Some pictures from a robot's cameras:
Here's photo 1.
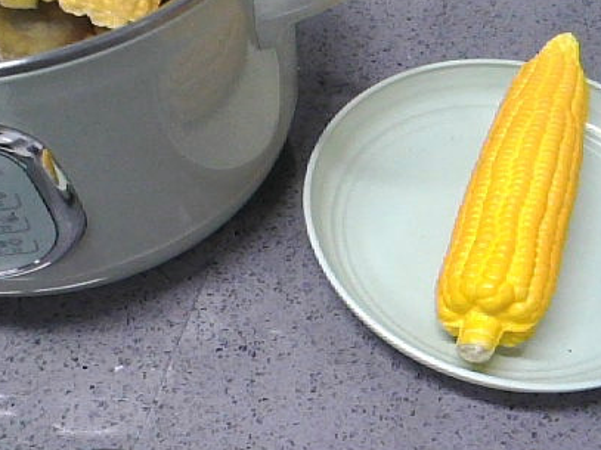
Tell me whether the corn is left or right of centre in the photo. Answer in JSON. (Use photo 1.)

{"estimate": "right"}

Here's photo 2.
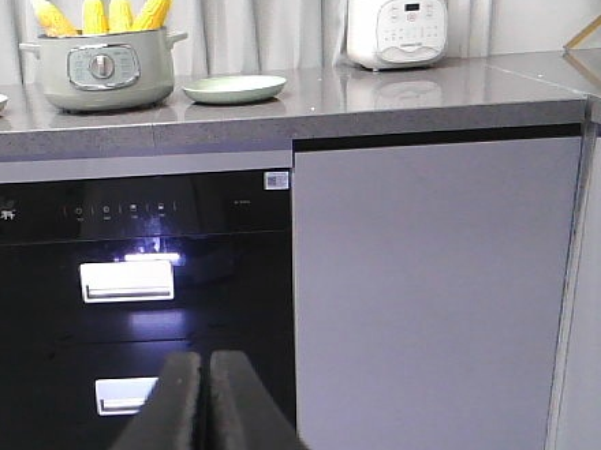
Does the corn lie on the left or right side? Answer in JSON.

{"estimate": "left"}

